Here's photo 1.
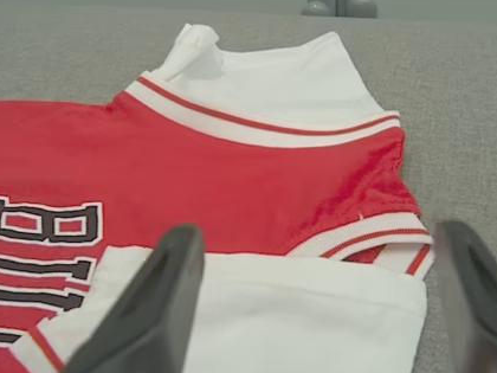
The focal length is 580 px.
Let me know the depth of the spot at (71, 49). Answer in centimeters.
Approximately 42.7 centimetres.

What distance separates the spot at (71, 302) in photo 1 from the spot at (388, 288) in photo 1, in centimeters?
Approximately 12.8 centimetres.

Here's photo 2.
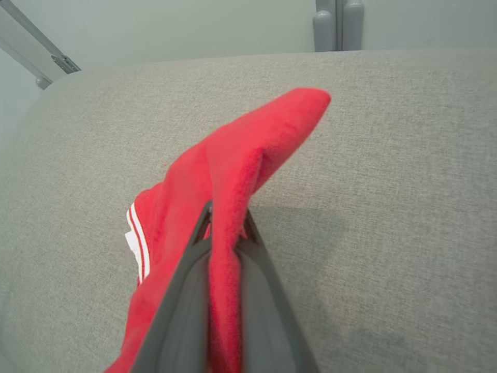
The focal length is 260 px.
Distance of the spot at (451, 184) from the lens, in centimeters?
Approximately 20.6 centimetres.

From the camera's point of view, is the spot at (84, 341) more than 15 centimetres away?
Yes.

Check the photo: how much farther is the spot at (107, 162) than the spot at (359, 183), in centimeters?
Approximately 9.3 centimetres.

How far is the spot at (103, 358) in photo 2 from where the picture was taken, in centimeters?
Approximately 21.8 centimetres.

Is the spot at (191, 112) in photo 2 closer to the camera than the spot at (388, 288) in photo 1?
No.

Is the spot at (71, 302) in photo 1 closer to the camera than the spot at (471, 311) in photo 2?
No.

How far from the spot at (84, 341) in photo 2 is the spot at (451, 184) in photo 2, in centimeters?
Approximately 34.7 centimetres.

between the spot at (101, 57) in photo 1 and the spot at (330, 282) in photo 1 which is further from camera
The spot at (101, 57) in photo 1.

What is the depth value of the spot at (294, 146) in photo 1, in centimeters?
Approximately 29.1 centimetres.

